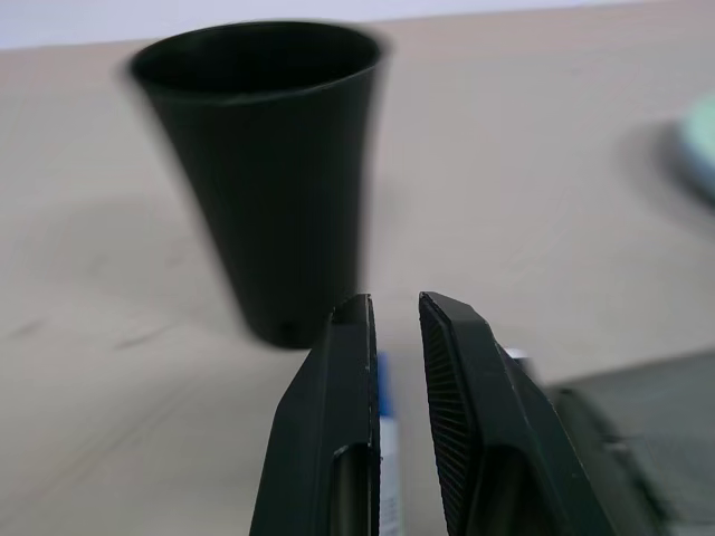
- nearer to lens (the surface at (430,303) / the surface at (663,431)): The surface at (430,303).
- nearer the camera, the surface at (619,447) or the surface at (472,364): The surface at (472,364).
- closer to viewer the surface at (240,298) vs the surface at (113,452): The surface at (113,452).
